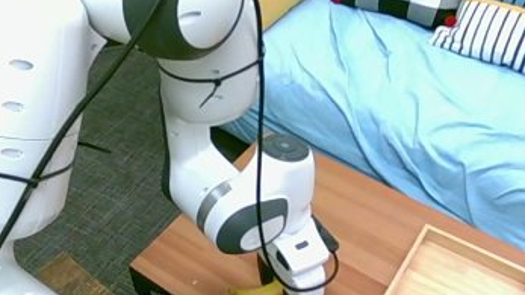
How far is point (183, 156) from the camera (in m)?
0.791
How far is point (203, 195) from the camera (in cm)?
81.4
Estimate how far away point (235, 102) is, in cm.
61.4
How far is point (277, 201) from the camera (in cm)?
80.2
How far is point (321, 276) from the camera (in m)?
0.904
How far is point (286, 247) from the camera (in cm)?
88.7
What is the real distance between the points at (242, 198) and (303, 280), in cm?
17.9
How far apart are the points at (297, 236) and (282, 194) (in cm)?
11.2
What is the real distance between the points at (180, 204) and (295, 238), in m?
0.179
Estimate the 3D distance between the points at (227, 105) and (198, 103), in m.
0.033
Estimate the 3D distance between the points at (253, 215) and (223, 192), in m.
0.056
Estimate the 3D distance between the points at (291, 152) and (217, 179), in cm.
10.6
